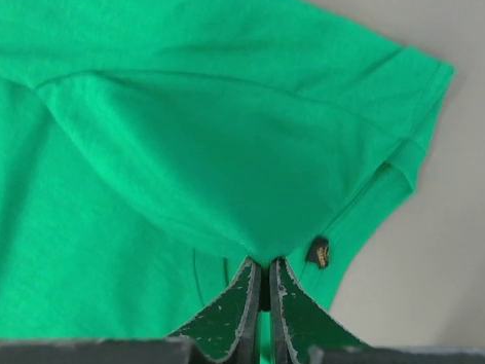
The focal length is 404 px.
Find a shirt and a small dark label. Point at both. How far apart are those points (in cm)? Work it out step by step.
Shirt: pixel (154, 144), depth ≈ 22.9 cm
Small dark label: pixel (317, 252), depth ≈ 24.9 cm
Difference across the image ≈ 11.4 cm
Depth difference = 24.9 − 22.9 = 2.0 cm
Total distance = √(difference across the image² + depth difference²) = √(11.4² + 2.0²) = 11.6 cm
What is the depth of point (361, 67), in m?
0.231
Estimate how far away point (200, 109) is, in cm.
23.8
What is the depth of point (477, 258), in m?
0.255
